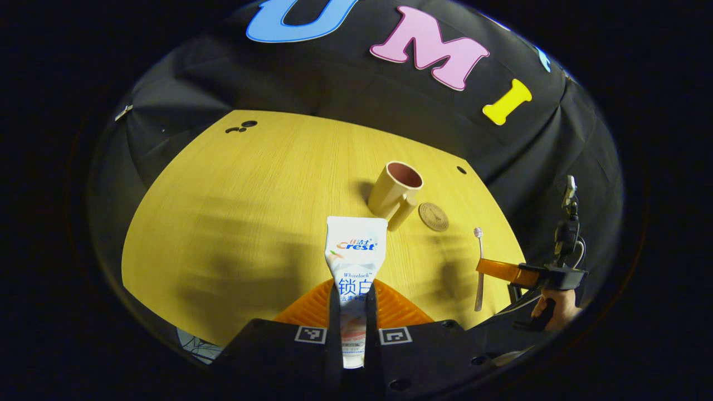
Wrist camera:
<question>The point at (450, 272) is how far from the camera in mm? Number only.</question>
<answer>312</answer>
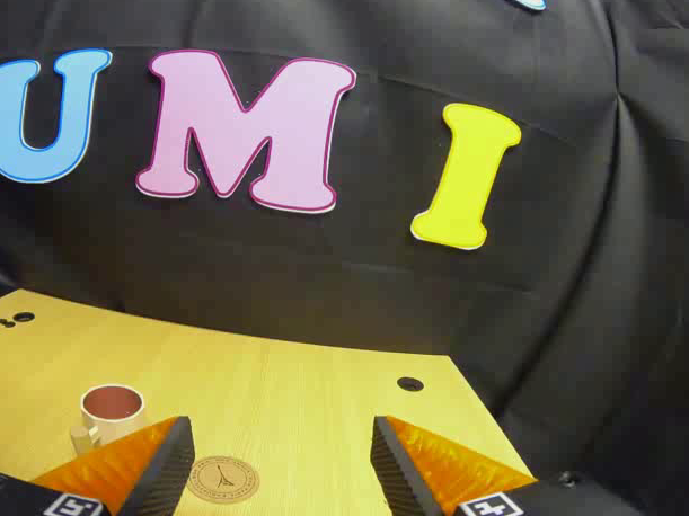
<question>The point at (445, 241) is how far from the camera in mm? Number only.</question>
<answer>700</answer>
